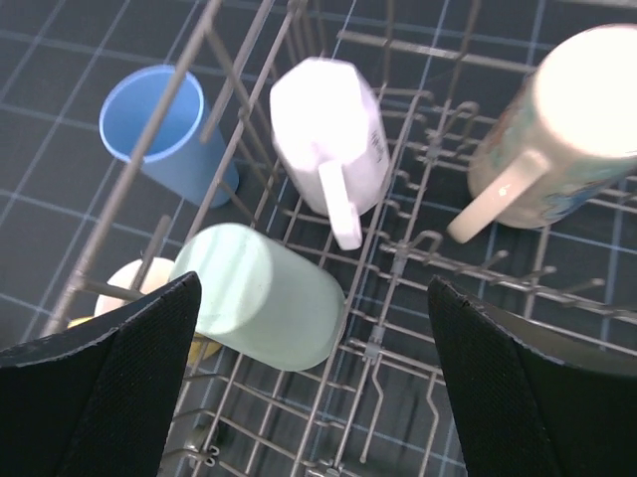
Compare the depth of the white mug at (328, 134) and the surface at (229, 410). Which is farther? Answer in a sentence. The surface at (229, 410), it's more distant.
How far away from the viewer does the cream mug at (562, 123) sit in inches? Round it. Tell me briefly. 8 inches, roughly.
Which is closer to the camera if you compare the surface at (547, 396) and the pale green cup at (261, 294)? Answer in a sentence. That would be the surface at (547, 396).
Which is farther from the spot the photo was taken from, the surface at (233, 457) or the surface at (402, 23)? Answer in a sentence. The surface at (402, 23) is further.
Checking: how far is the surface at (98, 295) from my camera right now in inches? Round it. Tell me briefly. 16 inches, roughly.
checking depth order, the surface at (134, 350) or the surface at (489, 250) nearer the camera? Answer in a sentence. The closer one is the surface at (134, 350).
